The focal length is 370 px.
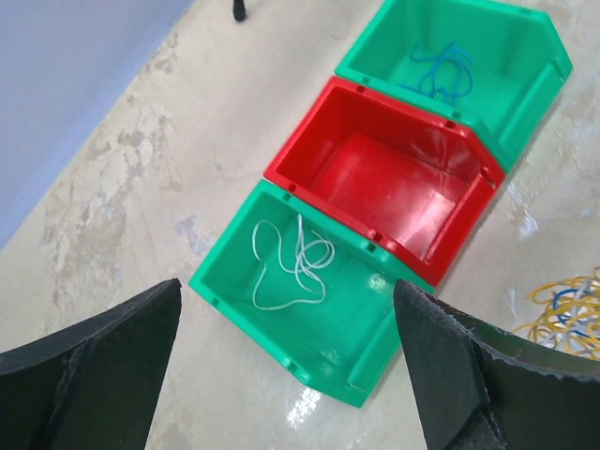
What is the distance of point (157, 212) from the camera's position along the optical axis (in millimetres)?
464

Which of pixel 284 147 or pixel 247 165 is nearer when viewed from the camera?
pixel 284 147

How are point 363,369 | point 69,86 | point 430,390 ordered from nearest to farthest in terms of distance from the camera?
point 430,390 < point 363,369 < point 69,86

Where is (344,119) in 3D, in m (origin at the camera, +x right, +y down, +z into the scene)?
(0.040, -0.113, 0.381)

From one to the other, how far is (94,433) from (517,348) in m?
0.102

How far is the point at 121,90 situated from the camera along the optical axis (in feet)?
1.813

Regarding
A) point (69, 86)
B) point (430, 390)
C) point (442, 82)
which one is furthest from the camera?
point (69, 86)

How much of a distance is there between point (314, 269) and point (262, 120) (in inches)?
8.00

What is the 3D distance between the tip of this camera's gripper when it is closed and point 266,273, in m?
0.248

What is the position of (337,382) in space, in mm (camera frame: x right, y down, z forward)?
(26, 125, 295)

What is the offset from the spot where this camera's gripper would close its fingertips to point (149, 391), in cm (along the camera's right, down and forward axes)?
(-4.3, 2.9, -3.0)

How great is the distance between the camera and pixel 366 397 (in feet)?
0.995

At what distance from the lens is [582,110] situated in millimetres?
347

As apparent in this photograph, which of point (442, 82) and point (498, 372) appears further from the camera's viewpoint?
point (442, 82)

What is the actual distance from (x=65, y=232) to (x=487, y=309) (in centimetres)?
53.2

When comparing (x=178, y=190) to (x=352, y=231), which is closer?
(x=352, y=231)

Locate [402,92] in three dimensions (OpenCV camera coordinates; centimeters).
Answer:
(8.5, -12.0, 32.1)

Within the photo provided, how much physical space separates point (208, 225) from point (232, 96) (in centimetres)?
17.9

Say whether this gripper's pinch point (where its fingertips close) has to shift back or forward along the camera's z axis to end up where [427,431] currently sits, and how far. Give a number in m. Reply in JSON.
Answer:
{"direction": "back", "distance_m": 0.038}

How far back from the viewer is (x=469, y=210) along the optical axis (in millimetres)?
314

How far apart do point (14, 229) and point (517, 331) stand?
661 mm

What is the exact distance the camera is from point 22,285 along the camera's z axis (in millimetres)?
499

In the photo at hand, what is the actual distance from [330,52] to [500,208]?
0.276 metres

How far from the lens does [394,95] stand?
32.2 cm

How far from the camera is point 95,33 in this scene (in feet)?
1.694

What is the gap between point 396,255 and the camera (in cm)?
28.7

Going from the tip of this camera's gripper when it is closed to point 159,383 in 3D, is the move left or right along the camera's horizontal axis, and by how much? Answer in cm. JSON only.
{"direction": "left", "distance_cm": 4.3}
